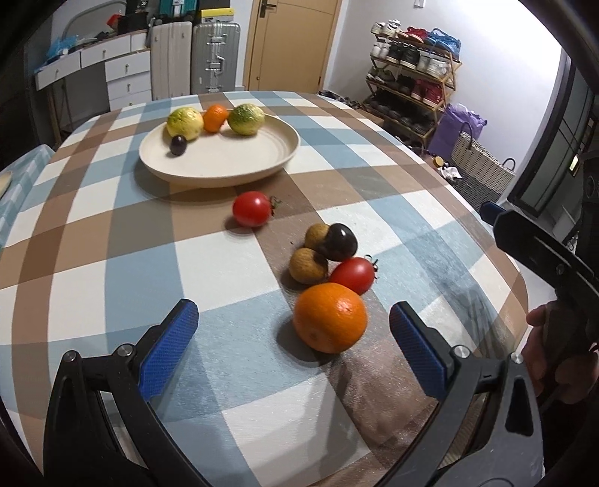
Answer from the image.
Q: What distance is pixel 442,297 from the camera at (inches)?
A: 6.8 inches
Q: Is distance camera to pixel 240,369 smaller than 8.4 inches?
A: yes
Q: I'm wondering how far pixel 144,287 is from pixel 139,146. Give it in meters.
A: 0.242 meters
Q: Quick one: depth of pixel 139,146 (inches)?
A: 10.4 inches
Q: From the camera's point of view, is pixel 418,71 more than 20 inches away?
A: yes
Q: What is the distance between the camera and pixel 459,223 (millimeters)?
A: 259 millimeters
